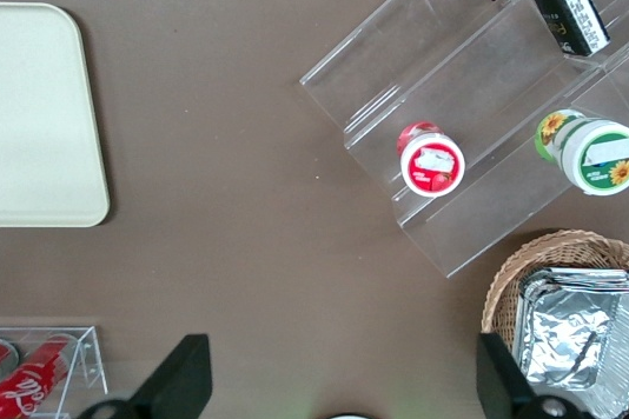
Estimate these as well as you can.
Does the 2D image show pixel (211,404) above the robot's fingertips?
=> no
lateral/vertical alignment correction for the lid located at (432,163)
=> right: 5.9 centimeters and up: 3.8 centimeters
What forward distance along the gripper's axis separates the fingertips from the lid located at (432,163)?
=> roughly 24.2 centimeters
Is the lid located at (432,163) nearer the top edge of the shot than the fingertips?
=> yes
